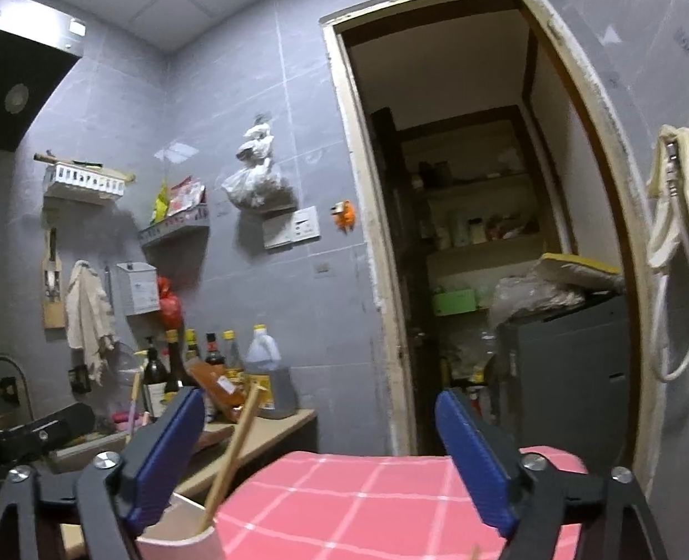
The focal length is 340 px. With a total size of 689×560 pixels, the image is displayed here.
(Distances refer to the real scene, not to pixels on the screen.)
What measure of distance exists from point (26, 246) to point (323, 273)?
2.786ft

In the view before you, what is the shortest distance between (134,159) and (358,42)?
923 mm

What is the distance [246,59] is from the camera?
1.039 metres

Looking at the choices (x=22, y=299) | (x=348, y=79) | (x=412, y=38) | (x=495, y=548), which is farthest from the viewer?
(x=412, y=38)

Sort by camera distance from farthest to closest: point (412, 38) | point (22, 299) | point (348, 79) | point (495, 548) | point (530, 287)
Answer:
point (412, 38) > point (530, 287) > point (348, 79) > point (22, 299) > point (495, 548)

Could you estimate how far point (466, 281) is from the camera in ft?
6.574

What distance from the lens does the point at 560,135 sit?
1.345 meters

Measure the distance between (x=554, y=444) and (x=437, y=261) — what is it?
132.3 centimetres

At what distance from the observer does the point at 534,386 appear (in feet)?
3.265

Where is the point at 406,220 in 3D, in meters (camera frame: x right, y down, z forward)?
(0.307, -0.295, 1.662)

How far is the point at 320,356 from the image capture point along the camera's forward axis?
892 millimetres

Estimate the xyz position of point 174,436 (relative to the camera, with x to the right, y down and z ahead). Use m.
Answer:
(-0.048, 0.045, 0.082)

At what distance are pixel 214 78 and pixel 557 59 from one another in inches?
47.73

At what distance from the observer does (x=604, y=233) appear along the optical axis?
3.634 feet

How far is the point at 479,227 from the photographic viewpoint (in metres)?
1.975

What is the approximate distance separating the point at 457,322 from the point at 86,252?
6.144 ft

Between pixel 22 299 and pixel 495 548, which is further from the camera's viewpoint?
pixel 22 299

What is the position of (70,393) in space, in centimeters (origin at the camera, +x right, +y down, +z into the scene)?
(-74.6, 30.5, 67.7)

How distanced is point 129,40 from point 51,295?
115.0cm

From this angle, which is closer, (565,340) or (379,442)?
(379,442)

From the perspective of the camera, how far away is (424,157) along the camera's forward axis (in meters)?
2.104

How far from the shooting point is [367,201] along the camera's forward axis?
0.873 metres

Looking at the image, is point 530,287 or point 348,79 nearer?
point 348,79
